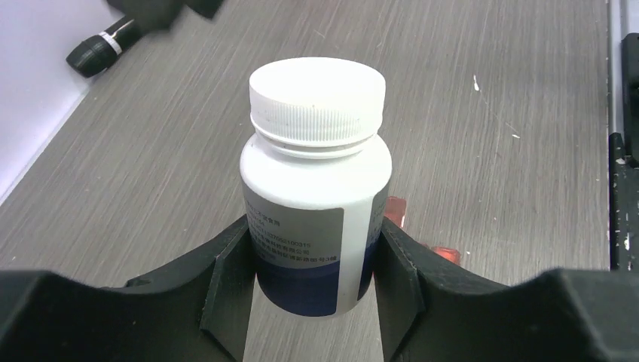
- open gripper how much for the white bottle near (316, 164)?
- Probably around 4.4 cm.
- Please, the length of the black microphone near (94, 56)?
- Estimated 11.9 cm.
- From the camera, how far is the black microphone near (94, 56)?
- Maybe 49.2 cm.
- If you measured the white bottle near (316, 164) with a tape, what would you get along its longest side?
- It measures roughly 9.2 cm.
